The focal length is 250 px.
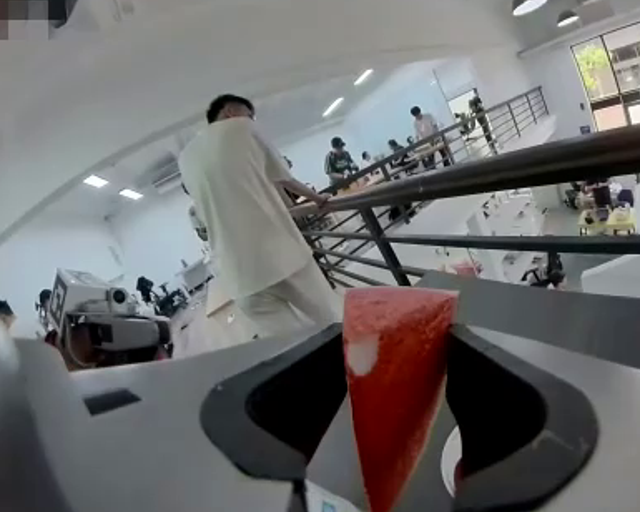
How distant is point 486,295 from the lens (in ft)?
1.493

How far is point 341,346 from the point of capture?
0.325 ft

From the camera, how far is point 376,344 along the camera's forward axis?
0.283 feet

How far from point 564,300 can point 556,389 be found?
45.0 cm

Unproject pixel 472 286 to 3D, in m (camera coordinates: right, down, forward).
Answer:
(0.337, 0.081, 0.503)

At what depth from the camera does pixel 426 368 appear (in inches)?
3.43

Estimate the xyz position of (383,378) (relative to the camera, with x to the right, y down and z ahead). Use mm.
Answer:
(20, 45, 87)

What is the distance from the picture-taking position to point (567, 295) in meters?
0.309

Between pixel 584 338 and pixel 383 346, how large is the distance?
15.86 inches

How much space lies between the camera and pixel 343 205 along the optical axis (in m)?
1.110

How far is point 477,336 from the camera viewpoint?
7.7 cm

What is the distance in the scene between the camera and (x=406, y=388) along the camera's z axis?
8.8 cm

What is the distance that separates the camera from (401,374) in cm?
8.7

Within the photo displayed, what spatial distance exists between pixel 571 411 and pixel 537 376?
1.4cm

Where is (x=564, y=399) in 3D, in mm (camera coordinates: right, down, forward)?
(54, 39, 40)
